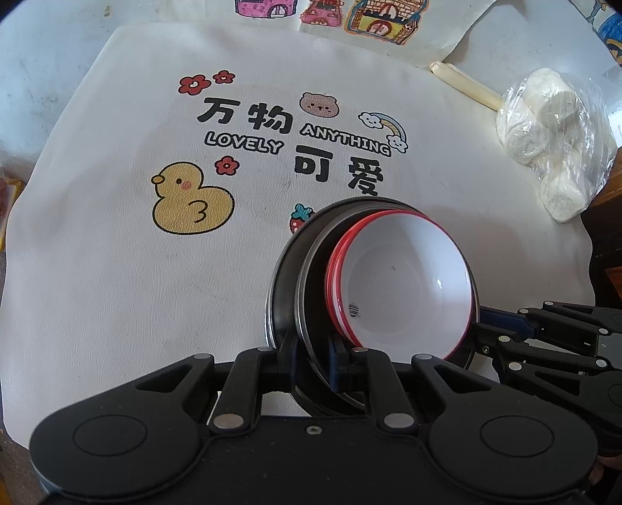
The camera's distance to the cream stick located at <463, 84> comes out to 12 inches.
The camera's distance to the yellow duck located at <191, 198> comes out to 8 inches.
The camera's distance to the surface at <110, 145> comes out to 8 inches.
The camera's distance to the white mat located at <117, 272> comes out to 7 inches.
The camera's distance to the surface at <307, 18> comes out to 10 inches.
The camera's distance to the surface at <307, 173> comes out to 9 inches.
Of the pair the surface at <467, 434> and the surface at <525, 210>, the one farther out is the surface at <525, 210>.
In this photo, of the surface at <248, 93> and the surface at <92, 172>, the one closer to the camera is the surface at <92, 172>.
